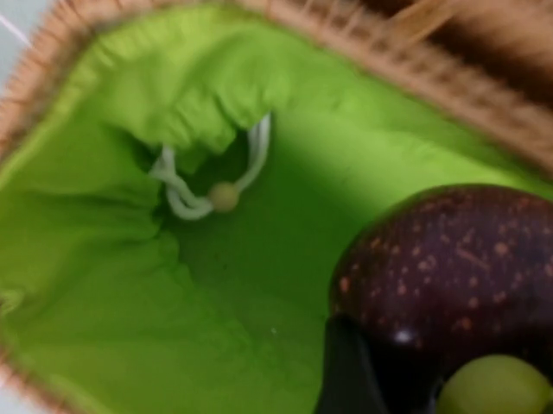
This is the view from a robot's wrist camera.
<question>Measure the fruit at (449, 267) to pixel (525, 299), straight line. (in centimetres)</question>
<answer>1.3 centimeters</answer>
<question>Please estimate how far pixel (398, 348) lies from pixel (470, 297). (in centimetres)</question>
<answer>1.5 centimeters</answer>
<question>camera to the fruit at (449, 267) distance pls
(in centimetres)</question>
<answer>9.3 centimeters</answer>
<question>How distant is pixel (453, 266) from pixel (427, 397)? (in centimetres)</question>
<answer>2.3 centimeters</answer>
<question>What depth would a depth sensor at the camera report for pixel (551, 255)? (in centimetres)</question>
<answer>9.3 centimeters</answer>
